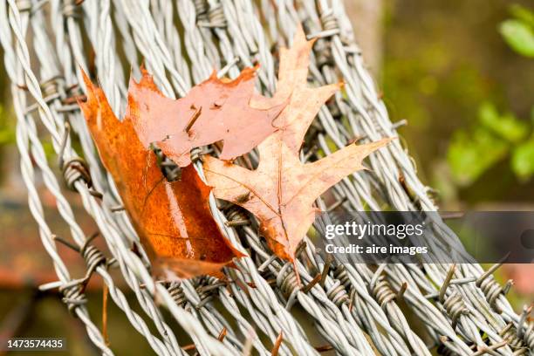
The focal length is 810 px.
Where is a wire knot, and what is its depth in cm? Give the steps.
Pixel: (287, 281)
Edges: (285, 263), (288, 298)
Apparent size = √((288 − 285)² + (298 − 263)²) = 35 px
True size ≈ 1.4 cm
Distance from the camera = focal length × true size ÷ apparent size = 810 × 1.4 ÷ 35 = 32.4 cm
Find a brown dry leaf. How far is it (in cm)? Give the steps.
Pixel: (283, 163)
Edges: (270, 247), (311, 41)
Apparent size = √((311 − 270)² + (247 − 41)²) = 210 px
True size ≈ 8.6 cm
Distance from the camera = focal length × true size ÷ apparent size = 810 × 8.6 ÷ 210 = 33.2 cm
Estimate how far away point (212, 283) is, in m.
0.319
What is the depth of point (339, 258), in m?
0.329
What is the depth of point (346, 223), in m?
0.346
